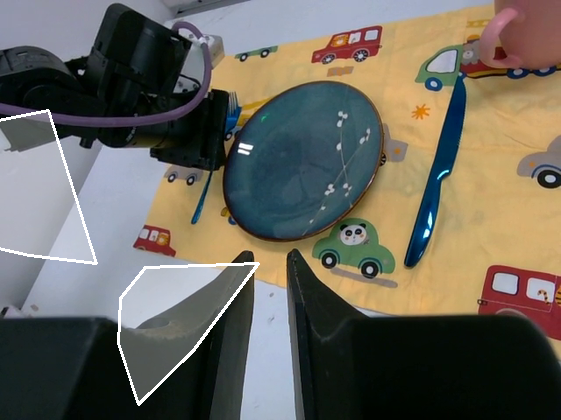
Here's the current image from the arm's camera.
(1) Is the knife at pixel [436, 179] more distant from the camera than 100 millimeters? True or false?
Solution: True
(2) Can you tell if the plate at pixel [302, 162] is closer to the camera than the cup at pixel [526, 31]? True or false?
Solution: False
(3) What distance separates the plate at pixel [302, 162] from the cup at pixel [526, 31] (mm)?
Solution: 245
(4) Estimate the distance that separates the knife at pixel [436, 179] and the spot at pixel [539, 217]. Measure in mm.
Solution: 91
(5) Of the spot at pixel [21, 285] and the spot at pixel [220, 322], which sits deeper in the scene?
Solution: spot at pixel [21, 285]
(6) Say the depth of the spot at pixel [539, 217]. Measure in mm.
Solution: 287
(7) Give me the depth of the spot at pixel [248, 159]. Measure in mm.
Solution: 464
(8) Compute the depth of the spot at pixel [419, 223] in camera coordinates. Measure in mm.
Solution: 334
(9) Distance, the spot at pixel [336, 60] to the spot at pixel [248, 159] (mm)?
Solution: 182
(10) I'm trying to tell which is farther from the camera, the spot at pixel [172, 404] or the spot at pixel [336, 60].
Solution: spot at pixel [336, 60]
